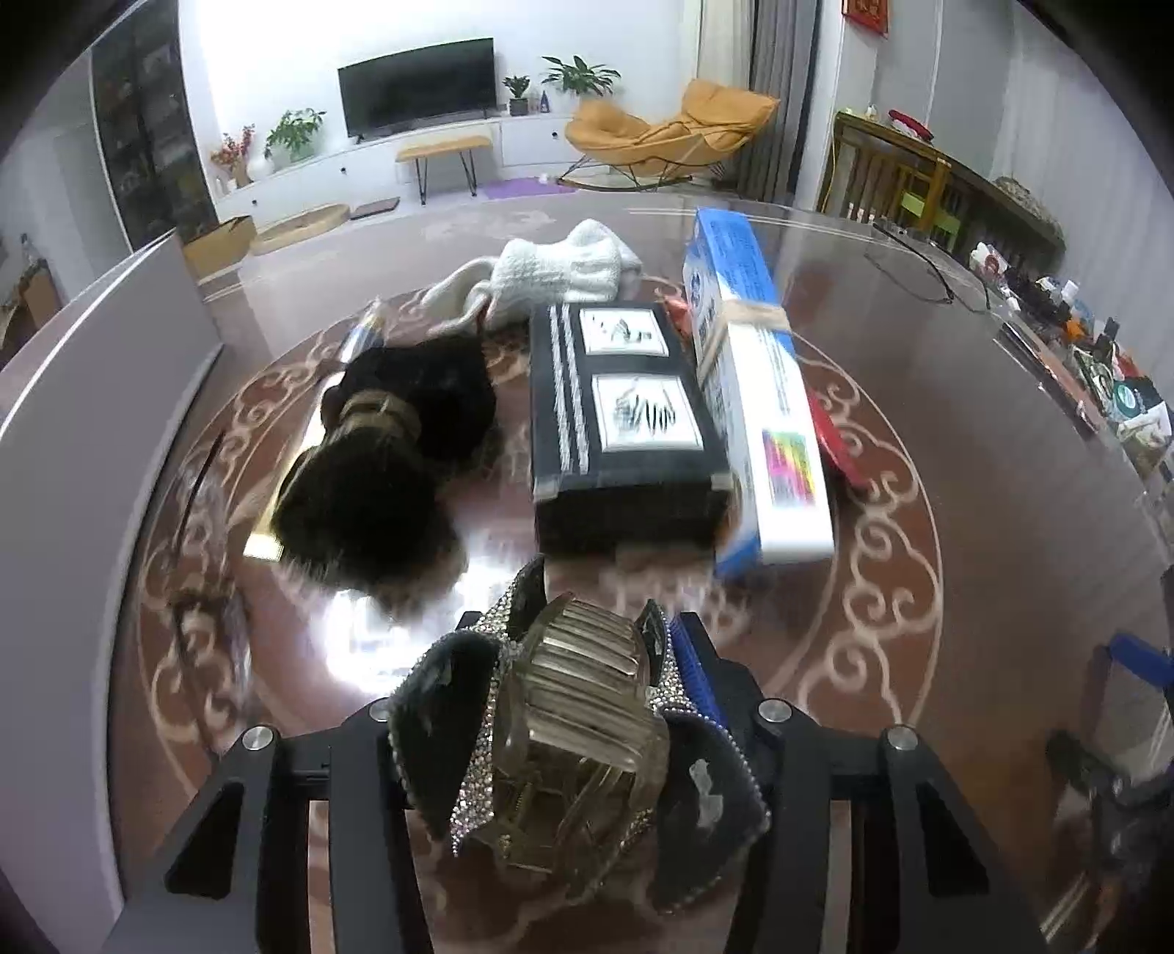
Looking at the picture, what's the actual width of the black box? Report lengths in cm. 5.5 cm
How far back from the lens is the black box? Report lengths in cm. 12.5 cm
